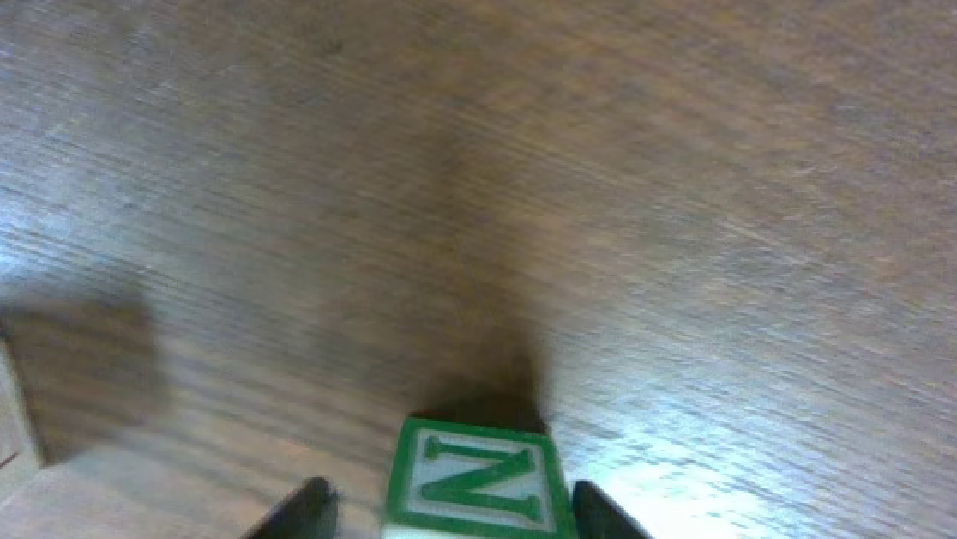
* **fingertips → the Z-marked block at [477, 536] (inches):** 0.7
